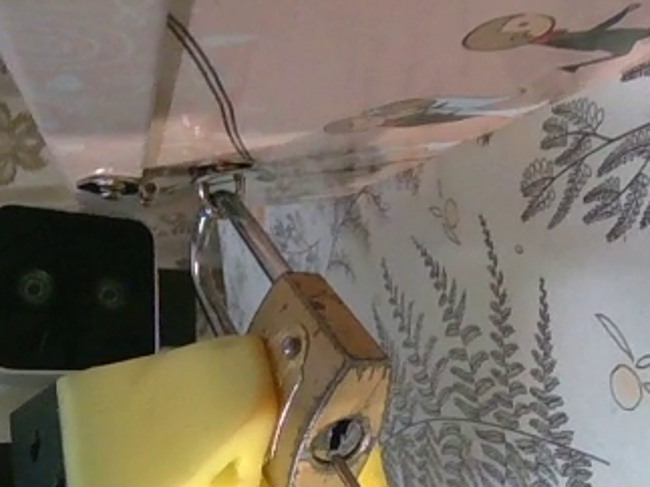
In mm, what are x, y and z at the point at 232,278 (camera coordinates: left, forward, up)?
(65, 574, -26)

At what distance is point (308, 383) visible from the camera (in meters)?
0.113

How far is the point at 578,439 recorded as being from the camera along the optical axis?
14.2cm

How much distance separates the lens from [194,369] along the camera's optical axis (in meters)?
0.124

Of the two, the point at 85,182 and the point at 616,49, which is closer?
the point at 616,49

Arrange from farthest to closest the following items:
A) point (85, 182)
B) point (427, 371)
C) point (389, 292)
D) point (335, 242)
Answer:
point (335, 242), point (389, 292), point (427, 371), point (85, 182)

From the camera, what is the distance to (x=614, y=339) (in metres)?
0.128

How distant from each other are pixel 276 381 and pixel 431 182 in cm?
9.5

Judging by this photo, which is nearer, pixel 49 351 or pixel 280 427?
pixel 280 427

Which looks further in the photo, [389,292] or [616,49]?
[389,292]

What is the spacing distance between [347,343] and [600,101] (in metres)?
0.058

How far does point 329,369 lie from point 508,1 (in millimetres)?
54

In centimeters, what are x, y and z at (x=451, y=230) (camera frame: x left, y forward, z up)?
(-3.1, 19.1, 0.3)

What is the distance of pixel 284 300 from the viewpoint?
4.86 inches

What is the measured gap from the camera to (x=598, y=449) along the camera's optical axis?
0.444 feet

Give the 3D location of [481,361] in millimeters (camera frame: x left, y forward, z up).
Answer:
(-37, 180, -28)

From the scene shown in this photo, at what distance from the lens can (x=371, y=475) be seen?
128mm

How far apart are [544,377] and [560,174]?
4.1 cm

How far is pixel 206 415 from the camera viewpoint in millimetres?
120

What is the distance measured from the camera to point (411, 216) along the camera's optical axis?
217 millimetres

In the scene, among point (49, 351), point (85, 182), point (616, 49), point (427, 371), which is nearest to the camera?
point (616, 49)
